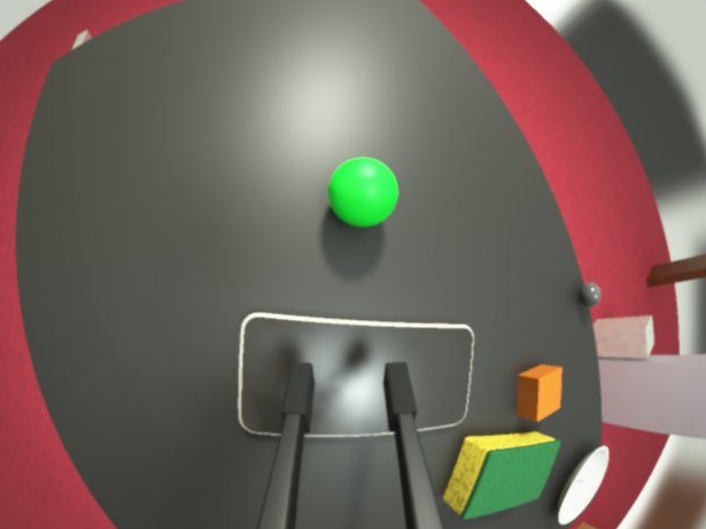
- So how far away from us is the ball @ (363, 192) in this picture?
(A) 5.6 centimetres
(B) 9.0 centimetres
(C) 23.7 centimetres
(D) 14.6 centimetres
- D
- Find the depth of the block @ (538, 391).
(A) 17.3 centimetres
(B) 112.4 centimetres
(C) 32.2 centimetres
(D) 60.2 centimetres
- A
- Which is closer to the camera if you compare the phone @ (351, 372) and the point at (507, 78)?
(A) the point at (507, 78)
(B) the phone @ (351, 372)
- B
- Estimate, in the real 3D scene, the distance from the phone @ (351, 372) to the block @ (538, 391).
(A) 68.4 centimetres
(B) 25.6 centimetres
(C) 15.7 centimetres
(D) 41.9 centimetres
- C
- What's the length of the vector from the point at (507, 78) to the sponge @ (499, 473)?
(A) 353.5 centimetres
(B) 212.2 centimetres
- B
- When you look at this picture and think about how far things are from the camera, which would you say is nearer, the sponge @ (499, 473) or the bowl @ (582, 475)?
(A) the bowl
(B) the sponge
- B
